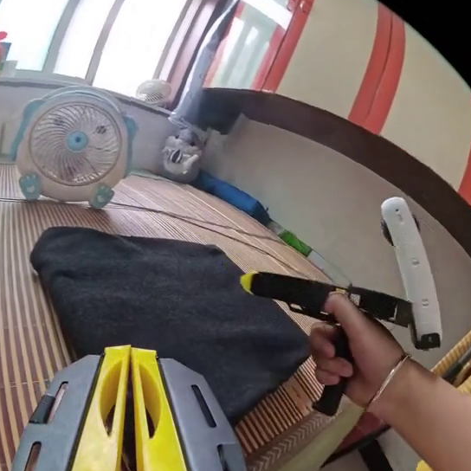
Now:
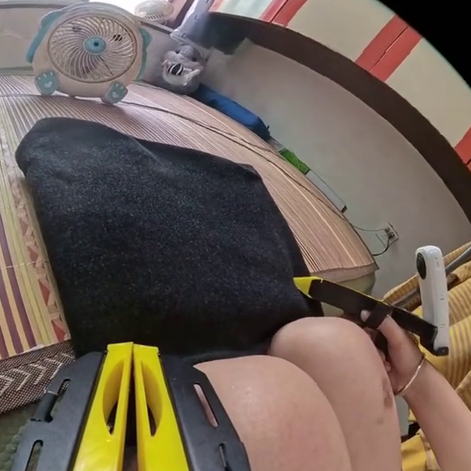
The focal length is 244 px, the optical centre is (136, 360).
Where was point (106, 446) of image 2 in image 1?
moved
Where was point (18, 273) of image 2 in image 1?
out of view
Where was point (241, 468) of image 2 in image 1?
on the gripper
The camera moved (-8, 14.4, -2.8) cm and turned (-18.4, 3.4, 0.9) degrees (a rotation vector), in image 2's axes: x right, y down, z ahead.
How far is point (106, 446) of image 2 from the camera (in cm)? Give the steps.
Same point in image 1: it moved, so can't triangulate
Depth by eye: about 7.7 cm
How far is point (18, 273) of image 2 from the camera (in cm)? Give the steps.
Same point in image 1: out of view, so can't triangulate
Depth by eye: about 19.6 cm
